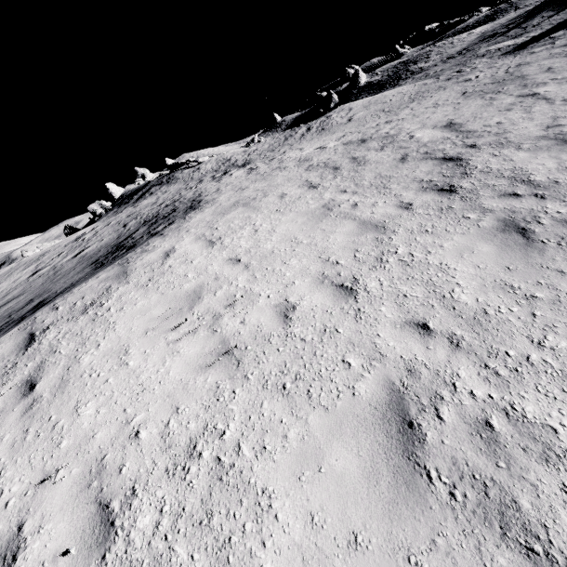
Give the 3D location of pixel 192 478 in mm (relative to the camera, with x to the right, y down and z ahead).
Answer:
(-952, 2047, 3189)

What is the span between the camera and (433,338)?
3774 millimetres

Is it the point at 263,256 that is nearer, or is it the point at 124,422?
the point at 124,422

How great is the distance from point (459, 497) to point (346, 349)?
186cm

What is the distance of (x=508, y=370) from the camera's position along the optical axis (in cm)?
324

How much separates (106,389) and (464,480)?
177 inches

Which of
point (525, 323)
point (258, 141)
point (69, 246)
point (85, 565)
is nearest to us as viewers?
point (85, 565)

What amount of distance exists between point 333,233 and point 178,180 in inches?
1050

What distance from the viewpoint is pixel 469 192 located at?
21.3ft

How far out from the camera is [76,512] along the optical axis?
3.18 meters

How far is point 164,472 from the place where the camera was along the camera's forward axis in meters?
3.29

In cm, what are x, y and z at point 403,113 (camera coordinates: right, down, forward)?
(710, -1001, 1721)

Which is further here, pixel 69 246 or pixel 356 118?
pixel 356 118

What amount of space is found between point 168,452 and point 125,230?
16180 millimetres

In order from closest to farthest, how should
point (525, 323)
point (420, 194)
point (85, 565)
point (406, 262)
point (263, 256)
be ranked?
point (85, 565) < point (525, 323) < point (406, 262) < point (263, 256) < point (420, 194)

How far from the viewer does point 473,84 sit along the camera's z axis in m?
16.2

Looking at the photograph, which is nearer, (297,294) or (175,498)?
(175,498)

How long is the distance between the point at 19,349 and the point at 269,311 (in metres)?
4.73

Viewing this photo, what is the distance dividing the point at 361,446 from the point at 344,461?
0.22 meters

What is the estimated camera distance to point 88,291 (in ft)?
22.3

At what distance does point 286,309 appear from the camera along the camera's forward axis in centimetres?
499

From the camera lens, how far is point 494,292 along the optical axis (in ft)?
13.5

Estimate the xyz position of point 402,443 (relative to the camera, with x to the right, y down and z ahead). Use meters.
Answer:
(1.18, 1.58, 2.94)
